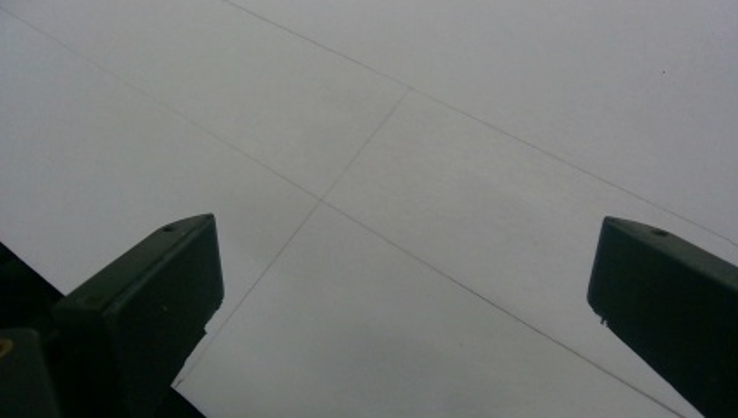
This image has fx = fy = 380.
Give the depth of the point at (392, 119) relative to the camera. 223 mm
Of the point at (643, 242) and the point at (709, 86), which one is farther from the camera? the point at (709, 86)
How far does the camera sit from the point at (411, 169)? 208 mm
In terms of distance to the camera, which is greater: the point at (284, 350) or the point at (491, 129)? the point at (491, 129)
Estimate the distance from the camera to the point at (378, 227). 194 mm
